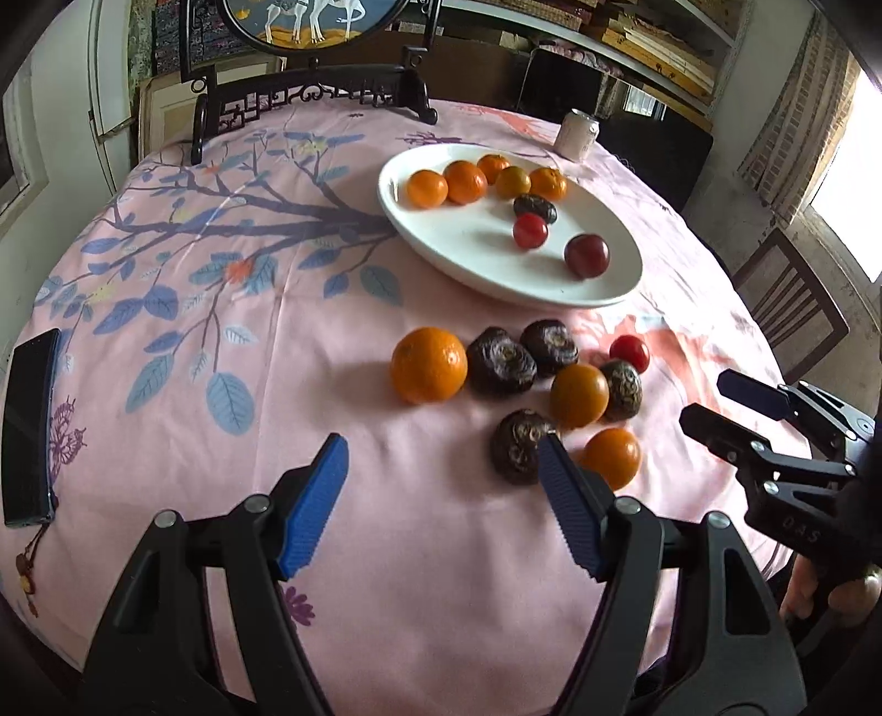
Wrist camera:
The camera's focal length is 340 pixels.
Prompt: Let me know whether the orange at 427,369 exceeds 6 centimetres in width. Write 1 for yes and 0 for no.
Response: 0

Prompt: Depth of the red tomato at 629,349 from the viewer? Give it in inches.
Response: ~8.4 inches

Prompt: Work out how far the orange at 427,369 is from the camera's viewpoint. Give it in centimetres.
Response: ~16.3 centimetres

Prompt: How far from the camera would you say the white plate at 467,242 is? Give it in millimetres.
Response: ~267 millimetres

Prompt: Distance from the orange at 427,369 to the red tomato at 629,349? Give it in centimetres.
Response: ~14.9 centimetres

